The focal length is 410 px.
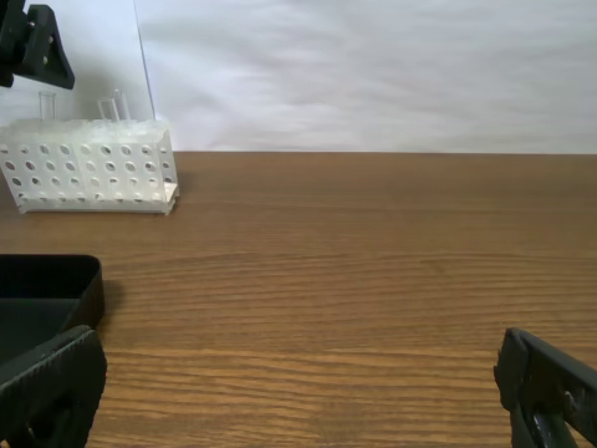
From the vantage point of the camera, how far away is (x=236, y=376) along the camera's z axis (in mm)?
289

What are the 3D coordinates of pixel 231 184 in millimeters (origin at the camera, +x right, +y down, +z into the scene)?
(-88, -52, 539)

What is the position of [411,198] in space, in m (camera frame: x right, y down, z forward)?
(0.140, -0.032, 0.509)

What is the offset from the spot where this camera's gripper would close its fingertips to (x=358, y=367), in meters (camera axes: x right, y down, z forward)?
(0.044, 0.074, 0.197)

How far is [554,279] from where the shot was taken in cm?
38.0

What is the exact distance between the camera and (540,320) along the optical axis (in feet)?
1.11

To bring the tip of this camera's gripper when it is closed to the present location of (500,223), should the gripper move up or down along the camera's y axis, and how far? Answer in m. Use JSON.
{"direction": "up", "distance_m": 0.032}

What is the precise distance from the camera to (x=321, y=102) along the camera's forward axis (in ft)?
1.94

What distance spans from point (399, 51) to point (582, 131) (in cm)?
30.9

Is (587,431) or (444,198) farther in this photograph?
(444,198)

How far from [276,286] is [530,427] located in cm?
29.4

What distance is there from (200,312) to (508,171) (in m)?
0.47

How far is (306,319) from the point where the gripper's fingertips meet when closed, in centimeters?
24.2

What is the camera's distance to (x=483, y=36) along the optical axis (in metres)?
0.54

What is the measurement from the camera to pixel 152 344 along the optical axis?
31.2 cm

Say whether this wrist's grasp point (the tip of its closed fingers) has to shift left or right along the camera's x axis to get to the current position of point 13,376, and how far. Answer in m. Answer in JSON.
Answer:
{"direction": "left", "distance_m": 0.052}

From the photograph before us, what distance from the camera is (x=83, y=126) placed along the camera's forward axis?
46.0 cm

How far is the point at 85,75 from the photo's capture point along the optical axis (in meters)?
0.57

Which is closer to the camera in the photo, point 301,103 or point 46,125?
point 46,125

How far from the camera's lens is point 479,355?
0.31m

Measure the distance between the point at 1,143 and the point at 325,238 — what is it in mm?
363

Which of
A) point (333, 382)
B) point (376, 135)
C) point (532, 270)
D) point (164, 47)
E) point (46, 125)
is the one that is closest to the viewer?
point (333, 382)

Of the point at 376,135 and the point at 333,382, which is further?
the point at 376,135

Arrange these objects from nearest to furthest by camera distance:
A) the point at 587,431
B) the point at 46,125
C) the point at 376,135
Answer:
the point at 587,431 → the point at 46,125 → the point at 376,135

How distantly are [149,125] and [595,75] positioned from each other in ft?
1.96

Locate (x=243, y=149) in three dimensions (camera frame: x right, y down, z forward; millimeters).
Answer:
(-85, -114, 629)

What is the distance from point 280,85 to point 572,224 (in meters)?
0.41
